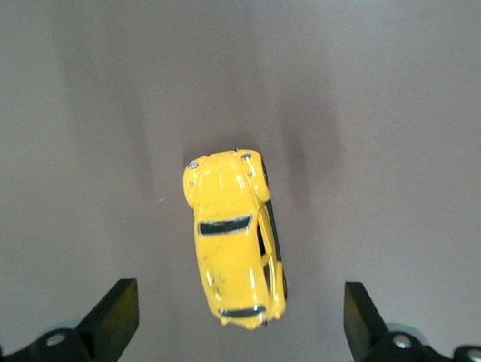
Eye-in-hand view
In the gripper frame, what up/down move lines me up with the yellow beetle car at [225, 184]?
You'd move 4.4 cm up.
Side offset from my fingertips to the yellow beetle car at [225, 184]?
Roughly 1.1 cm to the left.
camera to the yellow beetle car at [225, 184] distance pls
Estimated at 18.6 cm.
